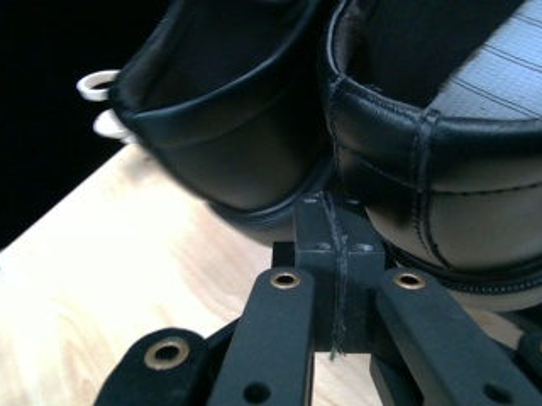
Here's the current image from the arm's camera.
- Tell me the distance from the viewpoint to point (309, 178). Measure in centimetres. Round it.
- 15 centimetres
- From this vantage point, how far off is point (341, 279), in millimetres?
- 80 millimetres
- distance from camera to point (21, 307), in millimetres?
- 397 millimetres
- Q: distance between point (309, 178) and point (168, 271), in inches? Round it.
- 9 inches
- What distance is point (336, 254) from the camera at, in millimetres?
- 80 millimetres
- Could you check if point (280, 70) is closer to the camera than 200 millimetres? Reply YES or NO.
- YES
